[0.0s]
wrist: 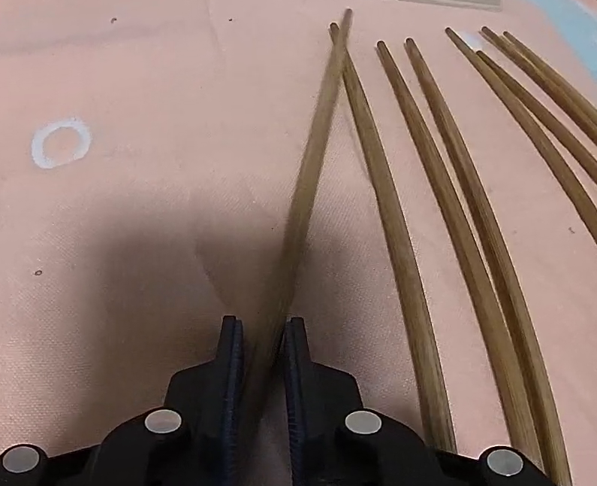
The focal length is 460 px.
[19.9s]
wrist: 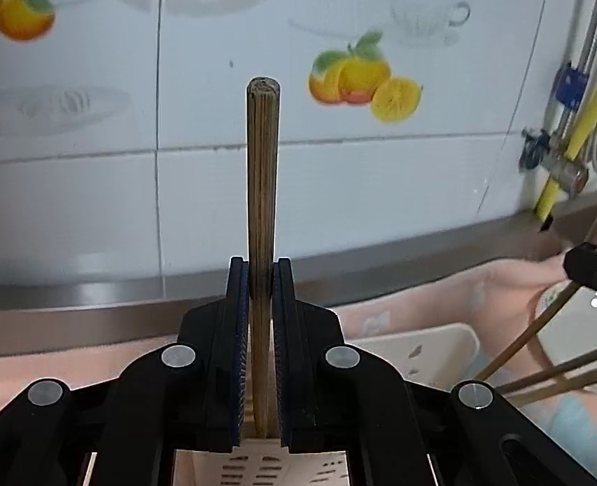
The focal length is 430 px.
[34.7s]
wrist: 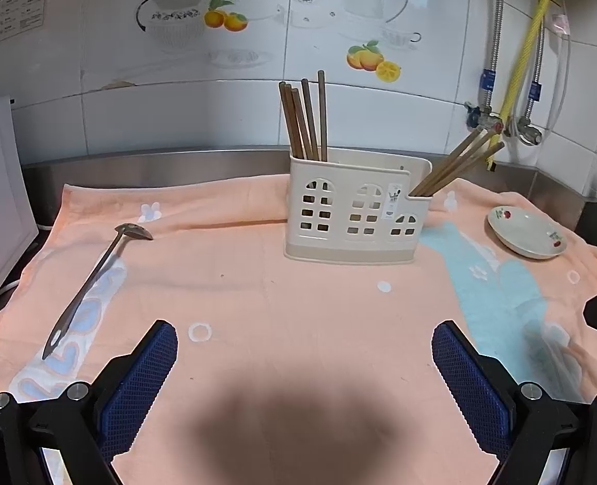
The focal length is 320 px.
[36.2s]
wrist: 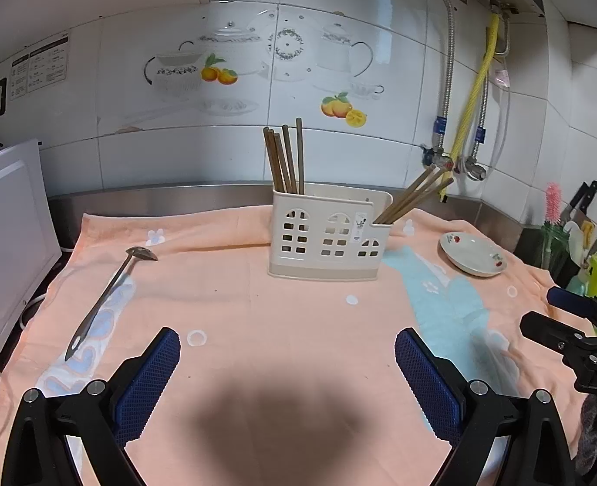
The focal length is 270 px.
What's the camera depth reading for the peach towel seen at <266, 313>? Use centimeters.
It's roughly 35.8 centimetres from the lens.
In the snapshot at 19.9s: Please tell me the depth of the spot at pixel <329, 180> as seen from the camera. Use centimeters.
Close to 33.2 centimetres.
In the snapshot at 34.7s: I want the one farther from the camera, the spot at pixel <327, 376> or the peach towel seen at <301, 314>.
My answer is the peach towel seen at <301, 314>.
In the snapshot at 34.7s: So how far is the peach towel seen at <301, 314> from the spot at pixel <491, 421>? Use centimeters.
Straight line: 29.4 centimetres.
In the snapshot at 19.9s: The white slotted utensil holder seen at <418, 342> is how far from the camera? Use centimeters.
Roughly 29.3 centimetres.
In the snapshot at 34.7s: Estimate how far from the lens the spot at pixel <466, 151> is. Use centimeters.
Roughly 36.6 centimetres.
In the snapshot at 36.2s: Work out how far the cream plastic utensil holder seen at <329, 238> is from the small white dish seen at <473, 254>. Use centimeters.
My estimate is 42.7 centimetres.
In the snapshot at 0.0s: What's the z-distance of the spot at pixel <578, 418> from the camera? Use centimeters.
Looks like 12.5 centimetres.
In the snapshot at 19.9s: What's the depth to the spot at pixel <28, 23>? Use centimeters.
Approximately 17.7 centimetres.
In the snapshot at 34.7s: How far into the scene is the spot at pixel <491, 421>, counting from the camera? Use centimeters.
Around 6.3 centimetres.
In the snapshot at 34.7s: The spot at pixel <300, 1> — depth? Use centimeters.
Somewhere near 37.6 centimetres.
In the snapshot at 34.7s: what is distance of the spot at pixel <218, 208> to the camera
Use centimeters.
Roughly 48.1 centimetres from the viewpoint.
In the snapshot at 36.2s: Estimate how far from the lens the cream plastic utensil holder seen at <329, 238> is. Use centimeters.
Close to 40.5 centimetres.
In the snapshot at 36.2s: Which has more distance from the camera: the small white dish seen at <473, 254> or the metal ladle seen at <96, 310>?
The small white dish lies farther out.
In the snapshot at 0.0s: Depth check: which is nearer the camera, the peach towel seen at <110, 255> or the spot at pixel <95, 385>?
It looks like the spot at pixel <95, 385> is nearer.
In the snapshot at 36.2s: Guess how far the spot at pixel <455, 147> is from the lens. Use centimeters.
About 55.8 centimetres.
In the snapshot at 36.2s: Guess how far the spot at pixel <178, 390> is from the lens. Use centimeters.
Approximately 23.3 centimetres.
